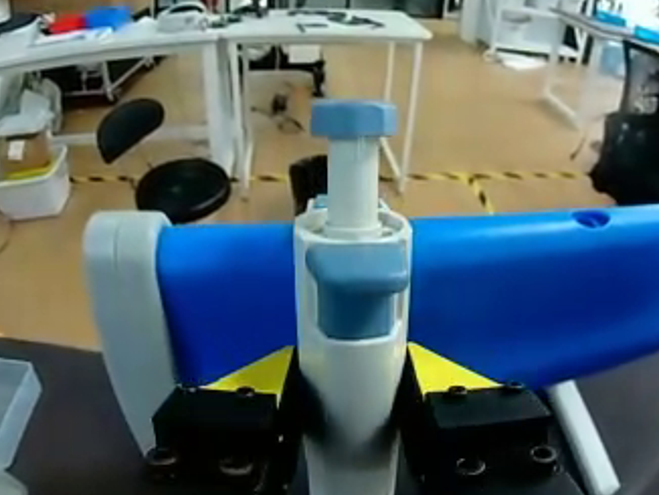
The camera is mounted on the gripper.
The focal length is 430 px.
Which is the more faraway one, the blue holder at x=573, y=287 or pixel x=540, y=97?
Between the blue holder at x=573, y=287 and pixel x=540, y=97, the more distant from the lens is pixel x=540, y=97.

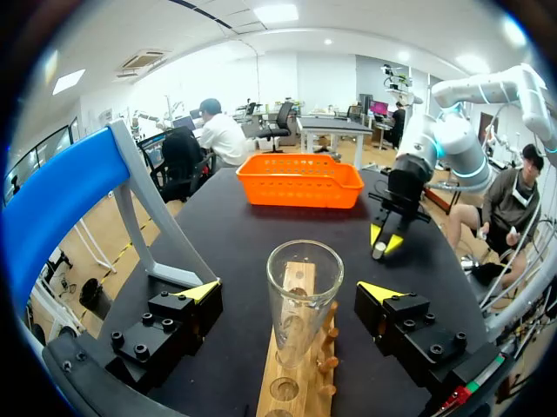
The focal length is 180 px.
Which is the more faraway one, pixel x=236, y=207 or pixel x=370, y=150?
Between pixel x=236, y=207 and pixel x=370, y=150, the more distant from the lens is pixel x=370, y=150.

